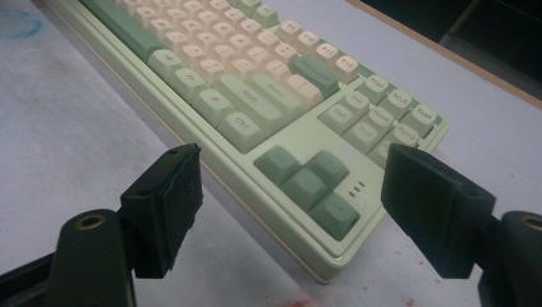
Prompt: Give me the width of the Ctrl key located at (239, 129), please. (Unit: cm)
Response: It's about 2.3 cm across.

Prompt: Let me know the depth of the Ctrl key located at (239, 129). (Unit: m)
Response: Depth: 0.148 m.

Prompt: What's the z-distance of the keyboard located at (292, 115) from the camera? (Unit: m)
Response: Maybe 0.168 m.

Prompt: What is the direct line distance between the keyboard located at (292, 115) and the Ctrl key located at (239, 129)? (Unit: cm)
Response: I get 3.7 cm.

